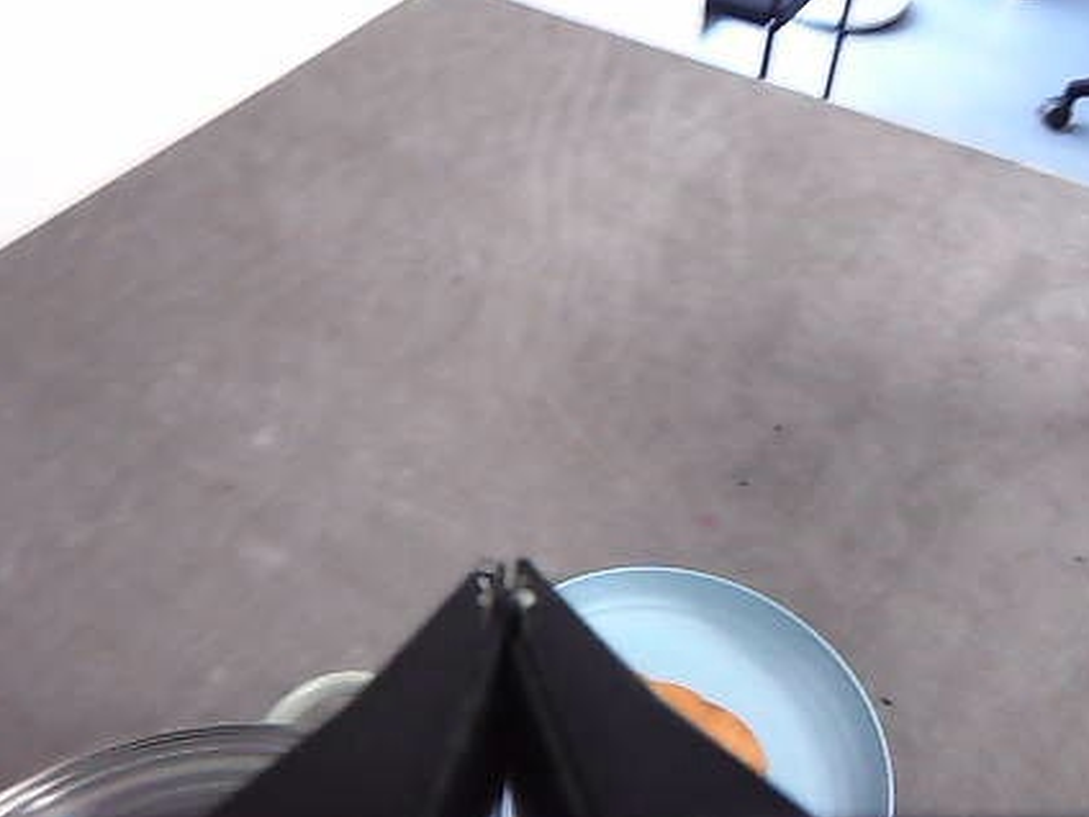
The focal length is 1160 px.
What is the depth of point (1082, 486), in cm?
67.1
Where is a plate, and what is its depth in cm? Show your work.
Location: (681, 625)
Edges: (624, 568), (893, 787)
Size in the image = √((893 - 624)² + (787 - 568)²) = 347 px
Actual size ≈ 16.2 cm
Depth = focal length · actual size / size in the image = 1160 · 16.2 / 347 = 54.2 cm
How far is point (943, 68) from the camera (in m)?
2.589
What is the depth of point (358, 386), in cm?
73.4
